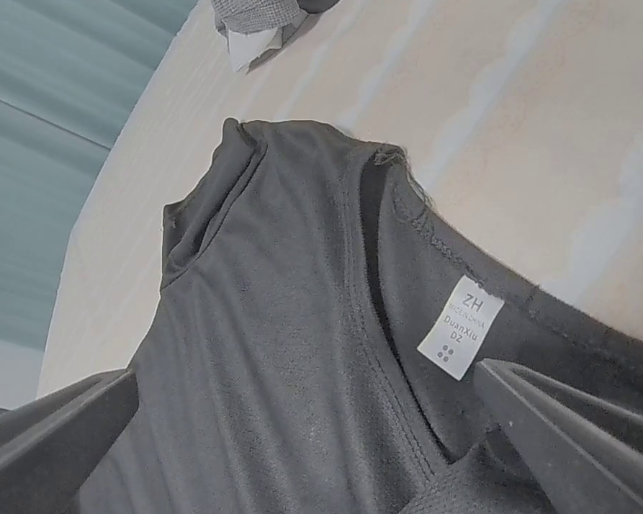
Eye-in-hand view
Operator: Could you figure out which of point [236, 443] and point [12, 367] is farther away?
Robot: It's point [12, 367].
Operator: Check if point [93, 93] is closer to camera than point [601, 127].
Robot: no
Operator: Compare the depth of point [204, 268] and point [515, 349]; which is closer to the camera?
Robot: Point [515, 349] is closer.
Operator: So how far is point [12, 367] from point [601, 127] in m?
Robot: Around 2.858 m.
